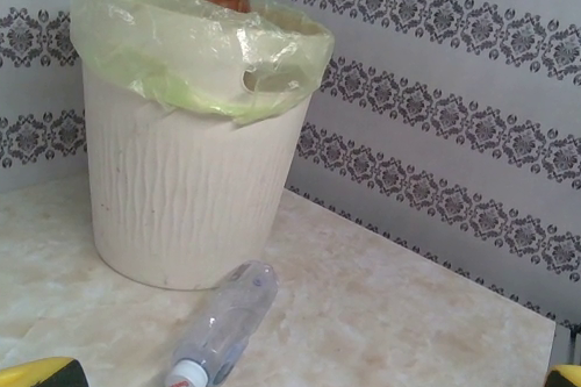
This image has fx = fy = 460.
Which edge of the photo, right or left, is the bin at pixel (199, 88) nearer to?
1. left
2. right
1
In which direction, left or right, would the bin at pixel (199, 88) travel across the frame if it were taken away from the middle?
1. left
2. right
1
